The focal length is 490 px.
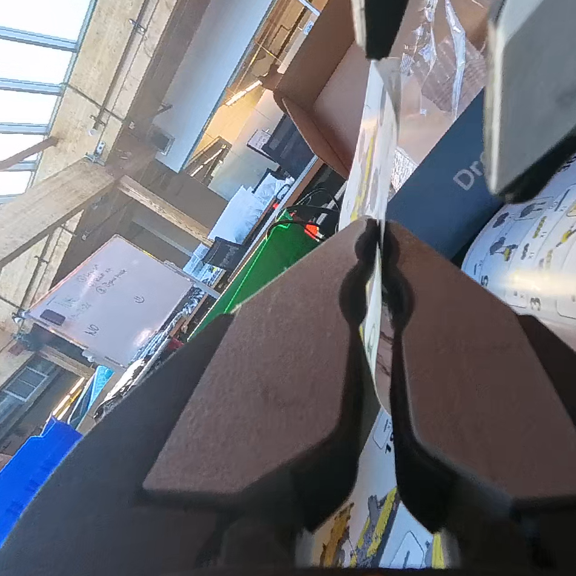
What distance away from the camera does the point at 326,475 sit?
7.2 cm

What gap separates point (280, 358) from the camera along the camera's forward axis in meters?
0.09

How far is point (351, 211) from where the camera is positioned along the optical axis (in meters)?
0.20

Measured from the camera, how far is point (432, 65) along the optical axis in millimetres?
316

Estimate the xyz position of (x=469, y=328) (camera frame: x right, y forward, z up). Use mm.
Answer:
(35, 87, -8)

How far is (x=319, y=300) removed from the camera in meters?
0.10

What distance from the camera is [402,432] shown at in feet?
0.24

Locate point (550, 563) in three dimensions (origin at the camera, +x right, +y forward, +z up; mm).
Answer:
(32, 54, -33)

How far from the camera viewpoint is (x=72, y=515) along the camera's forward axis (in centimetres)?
7.0

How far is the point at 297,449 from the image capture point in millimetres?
72

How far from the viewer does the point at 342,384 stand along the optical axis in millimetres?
81
